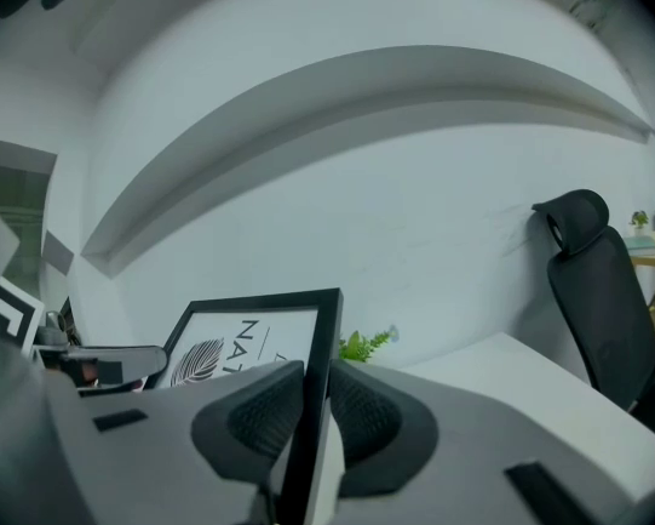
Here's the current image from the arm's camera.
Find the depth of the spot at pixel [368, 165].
Close to 43.1 centimeters.
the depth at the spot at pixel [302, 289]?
It's 45.5 centimeters away.
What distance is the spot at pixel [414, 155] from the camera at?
About 41.7 centimeters.
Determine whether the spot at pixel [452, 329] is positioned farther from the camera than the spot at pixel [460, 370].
Yes.
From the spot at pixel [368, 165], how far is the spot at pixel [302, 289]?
They're about 35.6 centimeters apart.
